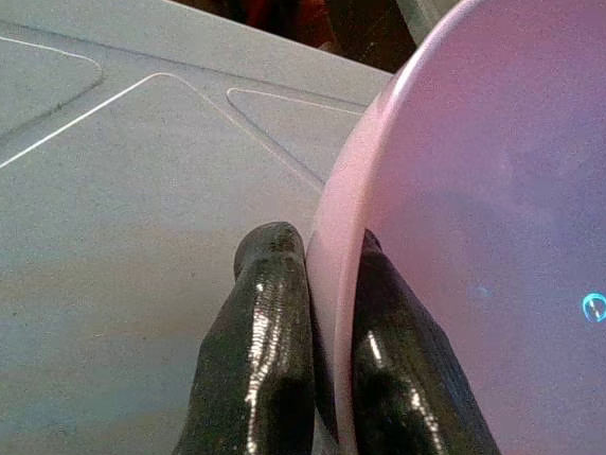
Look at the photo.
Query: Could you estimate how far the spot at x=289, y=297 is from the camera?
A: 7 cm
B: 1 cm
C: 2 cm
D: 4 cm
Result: A: 7 cm
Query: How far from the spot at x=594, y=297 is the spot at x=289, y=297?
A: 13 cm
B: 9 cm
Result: A: 13 cm
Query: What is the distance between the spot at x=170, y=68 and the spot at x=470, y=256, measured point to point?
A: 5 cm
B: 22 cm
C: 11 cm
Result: C: 11 cm
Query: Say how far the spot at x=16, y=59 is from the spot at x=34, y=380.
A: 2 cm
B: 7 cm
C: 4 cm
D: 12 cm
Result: B: 7 cm
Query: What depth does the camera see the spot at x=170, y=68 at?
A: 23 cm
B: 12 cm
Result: B: 12 cm
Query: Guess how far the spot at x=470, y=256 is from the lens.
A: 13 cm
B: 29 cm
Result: A: 13 cm
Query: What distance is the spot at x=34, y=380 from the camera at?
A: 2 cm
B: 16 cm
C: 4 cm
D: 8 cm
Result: D: 8 cm
